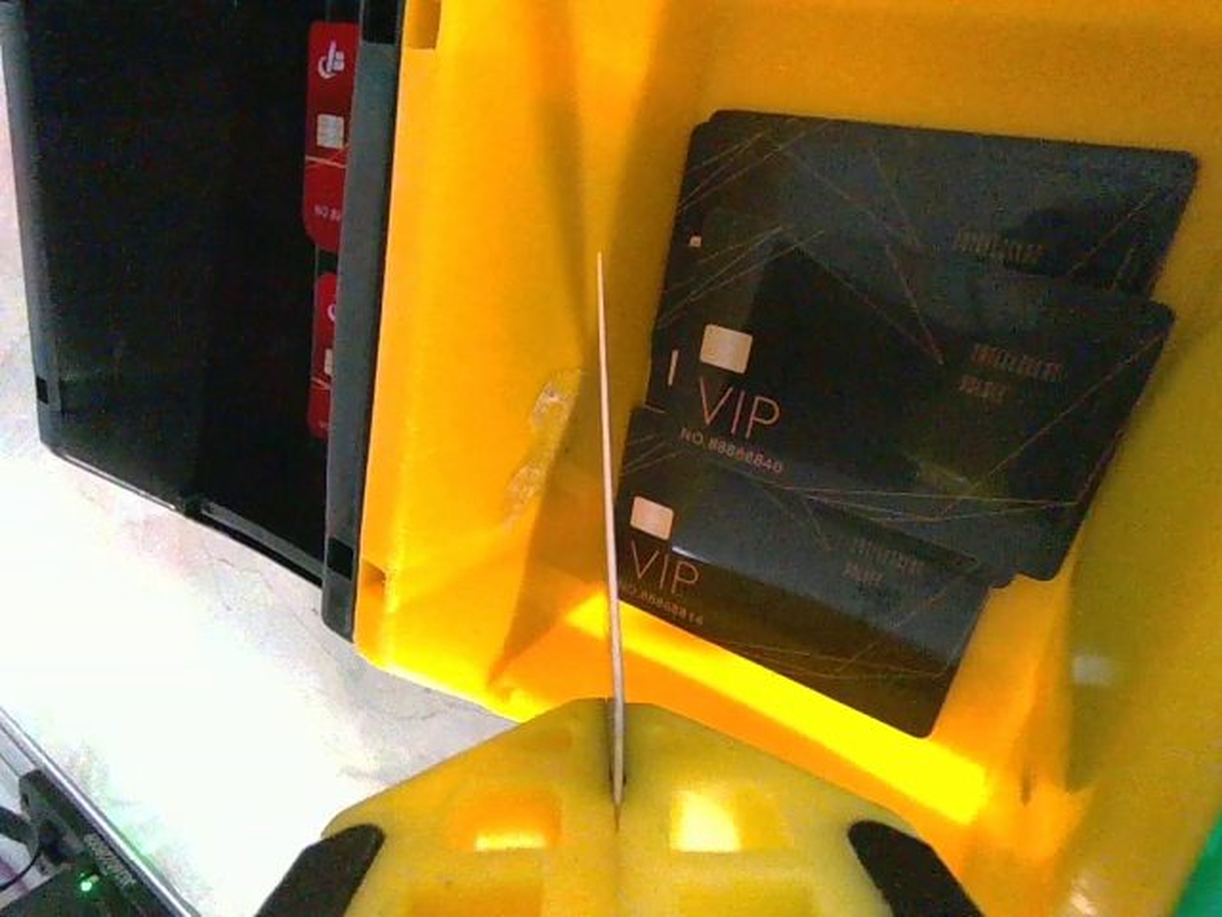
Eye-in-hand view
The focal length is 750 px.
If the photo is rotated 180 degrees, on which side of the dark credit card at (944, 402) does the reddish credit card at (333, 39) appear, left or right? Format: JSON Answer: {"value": "right"}
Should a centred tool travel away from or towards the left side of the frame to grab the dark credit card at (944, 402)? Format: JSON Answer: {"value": "away from"}
